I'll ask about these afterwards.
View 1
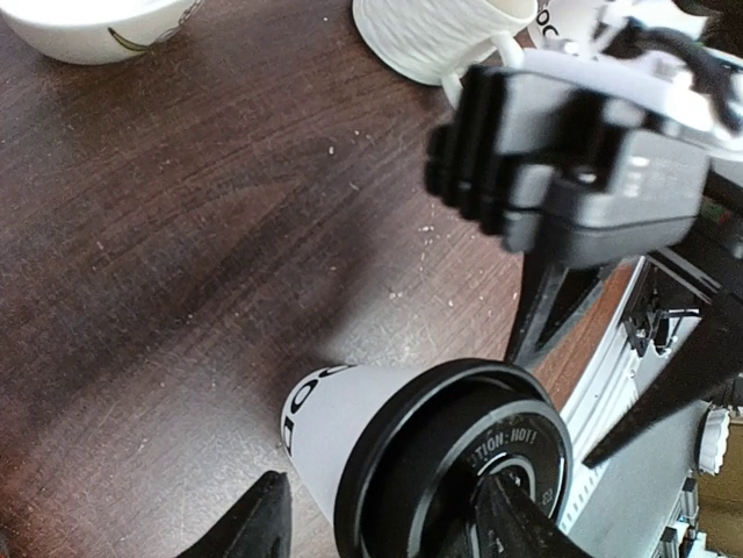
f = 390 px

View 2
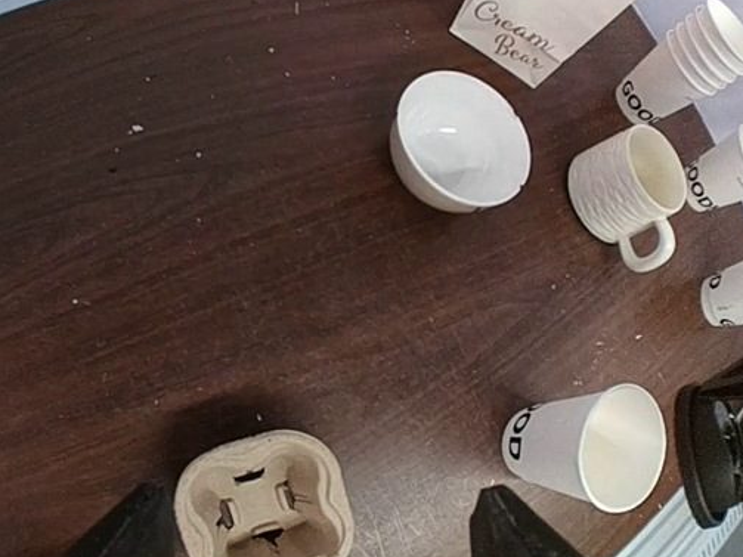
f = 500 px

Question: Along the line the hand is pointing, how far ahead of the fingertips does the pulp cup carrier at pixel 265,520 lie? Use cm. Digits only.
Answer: 14

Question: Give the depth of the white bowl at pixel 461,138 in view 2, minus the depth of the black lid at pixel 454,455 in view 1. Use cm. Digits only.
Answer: 32

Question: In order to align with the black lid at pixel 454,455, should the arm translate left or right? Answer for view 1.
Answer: right

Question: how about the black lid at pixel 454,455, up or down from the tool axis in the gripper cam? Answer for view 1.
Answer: up

